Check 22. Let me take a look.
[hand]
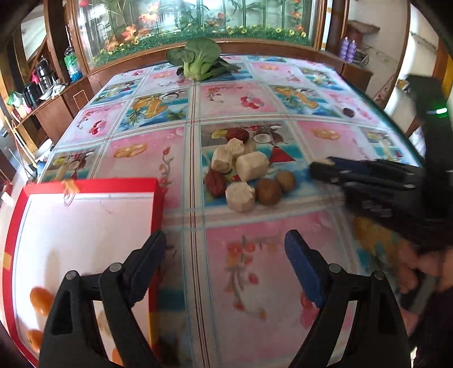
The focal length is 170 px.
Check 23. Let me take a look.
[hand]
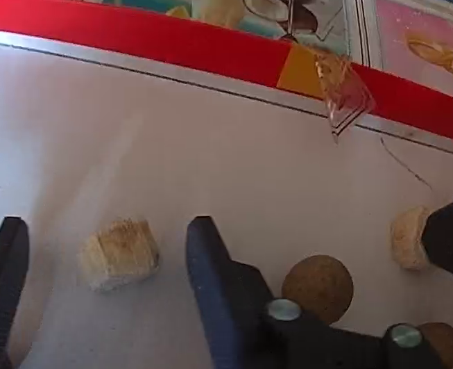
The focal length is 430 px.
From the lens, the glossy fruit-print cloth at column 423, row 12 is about 8.8 in away.
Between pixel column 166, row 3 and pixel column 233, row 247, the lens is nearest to pixel column 233, row 247.
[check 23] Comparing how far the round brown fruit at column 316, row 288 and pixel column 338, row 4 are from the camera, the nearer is the round brown fruit at column 316, row 288.
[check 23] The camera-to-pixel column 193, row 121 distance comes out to 5.9 in.
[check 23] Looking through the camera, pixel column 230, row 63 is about 6.0 in away.
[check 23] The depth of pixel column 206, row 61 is 6.0 in.
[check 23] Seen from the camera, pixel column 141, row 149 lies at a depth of 5.6 in.
